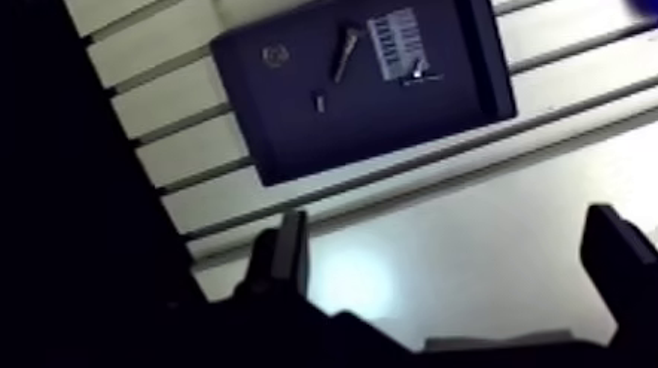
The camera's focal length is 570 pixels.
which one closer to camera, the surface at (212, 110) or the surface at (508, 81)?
The surface at (508, 81)
